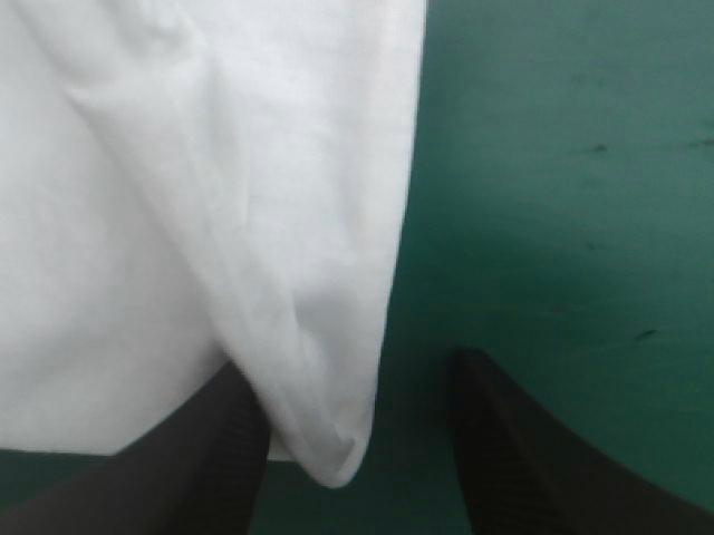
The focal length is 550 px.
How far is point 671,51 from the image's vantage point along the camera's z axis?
0.10 m

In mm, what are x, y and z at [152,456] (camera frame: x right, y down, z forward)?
(-28, 30, 76)

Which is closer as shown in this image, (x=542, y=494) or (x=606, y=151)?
(x=542, y=494)

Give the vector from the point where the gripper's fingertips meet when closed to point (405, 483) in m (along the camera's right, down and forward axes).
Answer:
(0.010, 0.023, 0.004)

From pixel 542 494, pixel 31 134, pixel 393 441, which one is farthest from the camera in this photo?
pixel 393 441

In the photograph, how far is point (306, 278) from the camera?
10.4 centimetres

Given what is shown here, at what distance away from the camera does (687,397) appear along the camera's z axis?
11.5 cm

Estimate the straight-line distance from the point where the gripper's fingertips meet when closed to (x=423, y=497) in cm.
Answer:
3.1

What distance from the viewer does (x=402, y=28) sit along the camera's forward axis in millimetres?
90

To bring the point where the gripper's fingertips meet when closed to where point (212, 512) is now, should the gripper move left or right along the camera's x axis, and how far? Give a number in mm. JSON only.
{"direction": "left", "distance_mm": 22}

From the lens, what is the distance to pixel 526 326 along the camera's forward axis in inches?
4.41

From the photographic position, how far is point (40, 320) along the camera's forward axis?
0.11 metres

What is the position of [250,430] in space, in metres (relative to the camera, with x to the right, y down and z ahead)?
(-0.019, 0.035, 0.102)

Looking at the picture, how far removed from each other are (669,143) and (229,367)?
9.1cm

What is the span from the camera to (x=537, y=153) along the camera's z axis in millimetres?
101

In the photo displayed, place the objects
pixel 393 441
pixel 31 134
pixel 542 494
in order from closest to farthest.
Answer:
pixel 542 494 → pixel 31 134 → pixel 393 441

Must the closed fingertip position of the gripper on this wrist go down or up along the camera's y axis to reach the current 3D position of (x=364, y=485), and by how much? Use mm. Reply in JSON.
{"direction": "down", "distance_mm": 24}

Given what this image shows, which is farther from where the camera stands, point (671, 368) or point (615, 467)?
point (671, 368)

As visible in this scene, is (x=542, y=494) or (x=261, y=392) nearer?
(x=542, y=494)

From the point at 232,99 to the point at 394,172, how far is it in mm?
30

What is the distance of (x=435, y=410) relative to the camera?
0.12 meters

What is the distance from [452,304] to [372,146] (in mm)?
37

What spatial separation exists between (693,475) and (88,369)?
13.2 cm

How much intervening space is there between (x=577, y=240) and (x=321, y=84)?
0.184 ft

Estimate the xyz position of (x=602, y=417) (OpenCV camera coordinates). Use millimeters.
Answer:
(52, 37, 118)

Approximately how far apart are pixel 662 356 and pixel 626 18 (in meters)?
0.07

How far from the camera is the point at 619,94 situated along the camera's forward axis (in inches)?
3.83
